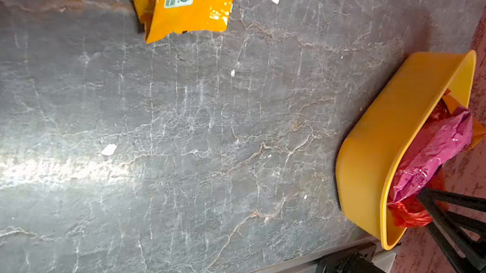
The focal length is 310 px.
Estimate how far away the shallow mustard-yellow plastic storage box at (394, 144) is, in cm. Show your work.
Real span ≈ 22.3 cm
Endpoints: (355, 223), (441, 53)
Span in pixels = √((441 - 355)² + (223 - 53)²) = 191 px
Depth = focal length × real span / span in pixels = 310 × 22.3 / 191 = 36.2 cm
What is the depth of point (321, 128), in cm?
33.5
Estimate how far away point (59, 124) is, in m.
0.160
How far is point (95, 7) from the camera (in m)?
0.155
